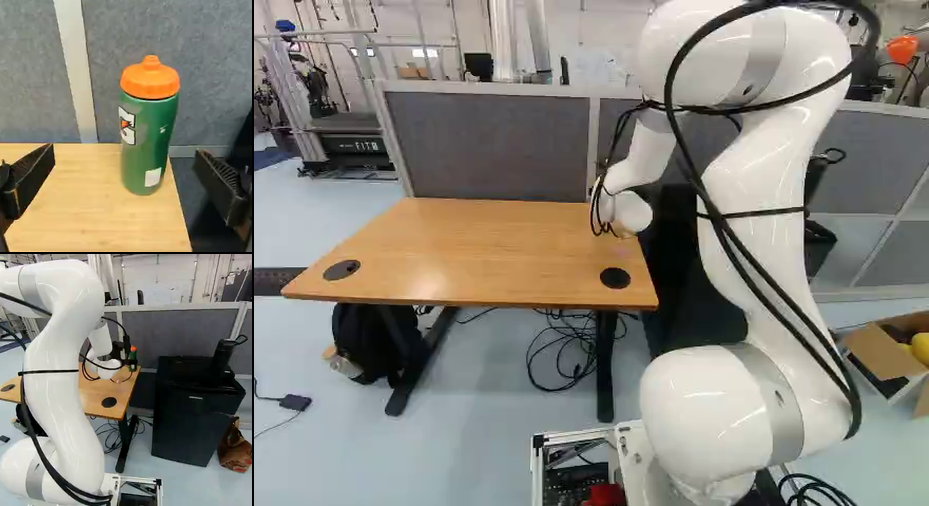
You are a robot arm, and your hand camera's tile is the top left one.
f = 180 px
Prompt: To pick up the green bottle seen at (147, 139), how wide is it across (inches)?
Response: 2.7 inches

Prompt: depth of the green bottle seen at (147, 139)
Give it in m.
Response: 0.221 meters

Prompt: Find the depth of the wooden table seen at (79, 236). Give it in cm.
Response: 24.8 centimeters

